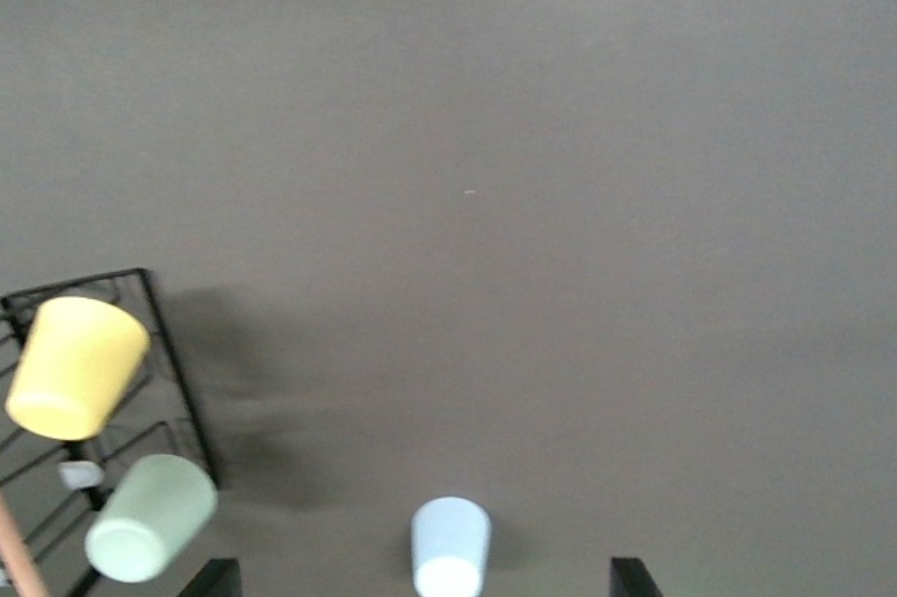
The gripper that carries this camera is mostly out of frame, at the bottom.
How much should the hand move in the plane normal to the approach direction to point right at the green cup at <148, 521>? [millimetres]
left: 217 mm and down: 97 mm
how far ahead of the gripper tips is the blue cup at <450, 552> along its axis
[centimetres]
38.2 cm
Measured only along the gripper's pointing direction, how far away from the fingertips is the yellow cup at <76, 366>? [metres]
0.267 m
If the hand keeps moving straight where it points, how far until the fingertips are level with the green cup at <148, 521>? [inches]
11.7 in
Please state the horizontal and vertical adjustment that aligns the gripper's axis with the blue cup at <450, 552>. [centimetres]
right: 1.1 cm and down: 15.8 cm
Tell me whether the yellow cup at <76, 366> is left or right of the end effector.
left
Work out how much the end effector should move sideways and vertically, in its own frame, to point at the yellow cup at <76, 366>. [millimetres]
left: 244 mm and up: 25 mm
